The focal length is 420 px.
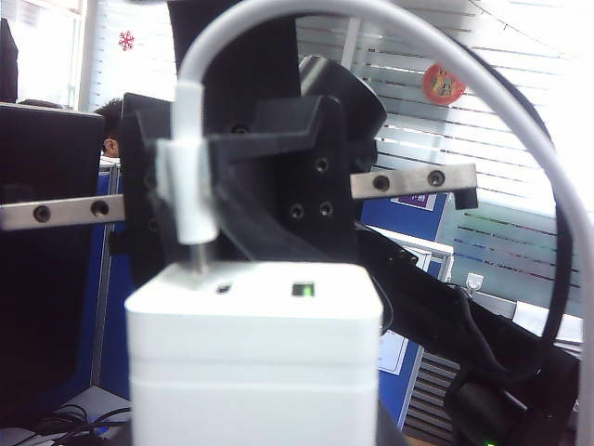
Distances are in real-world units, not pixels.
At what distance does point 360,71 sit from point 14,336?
5.366 feet

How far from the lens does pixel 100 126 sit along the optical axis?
49.1cm

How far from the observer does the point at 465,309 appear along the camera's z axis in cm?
31.1

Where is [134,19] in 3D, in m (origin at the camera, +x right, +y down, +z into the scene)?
(-0.815, -0.973, 2.020)

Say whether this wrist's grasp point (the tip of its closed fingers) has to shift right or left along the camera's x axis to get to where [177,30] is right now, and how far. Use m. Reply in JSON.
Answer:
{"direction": "left", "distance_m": 0.038}

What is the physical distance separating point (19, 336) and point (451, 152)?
1.616 metres

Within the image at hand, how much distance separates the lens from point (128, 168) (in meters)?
0.152

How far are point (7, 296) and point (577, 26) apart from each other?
191.1 centimetres

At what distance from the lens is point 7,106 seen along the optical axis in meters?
0.395

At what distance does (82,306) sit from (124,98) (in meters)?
0.747

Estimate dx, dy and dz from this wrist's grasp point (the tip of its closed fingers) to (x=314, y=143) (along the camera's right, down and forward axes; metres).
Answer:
(0.012, -0.066, 0.050)

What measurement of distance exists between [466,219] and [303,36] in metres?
1.048

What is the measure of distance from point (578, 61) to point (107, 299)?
5.754 feet

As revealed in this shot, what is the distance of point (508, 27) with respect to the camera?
1.623 m

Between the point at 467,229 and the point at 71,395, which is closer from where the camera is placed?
the point at 71,395

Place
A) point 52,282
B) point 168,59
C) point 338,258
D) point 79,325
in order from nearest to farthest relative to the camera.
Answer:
1. point 338,258
2. point 52,282
3. point 79,325
4. point 168,59

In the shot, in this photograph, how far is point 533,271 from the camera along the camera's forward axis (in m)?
1.672

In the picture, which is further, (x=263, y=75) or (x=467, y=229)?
(x=467, y=229)

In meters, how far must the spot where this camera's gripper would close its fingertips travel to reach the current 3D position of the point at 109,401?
0.896

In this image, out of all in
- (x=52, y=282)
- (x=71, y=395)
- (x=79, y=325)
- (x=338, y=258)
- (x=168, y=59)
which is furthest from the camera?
(x=168, y=59)

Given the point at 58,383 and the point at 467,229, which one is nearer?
the point at 58,383

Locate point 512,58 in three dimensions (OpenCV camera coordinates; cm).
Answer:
(79.8, -63.8, 162.8)

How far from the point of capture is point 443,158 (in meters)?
1.747

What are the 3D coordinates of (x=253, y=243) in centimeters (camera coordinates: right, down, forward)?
(-1.2, 0.5, 9.8)

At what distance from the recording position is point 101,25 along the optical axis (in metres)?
2.071

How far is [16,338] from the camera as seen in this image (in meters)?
0.483

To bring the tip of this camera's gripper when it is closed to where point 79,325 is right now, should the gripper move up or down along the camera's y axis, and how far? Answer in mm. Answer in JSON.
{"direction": "down", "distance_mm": 99}
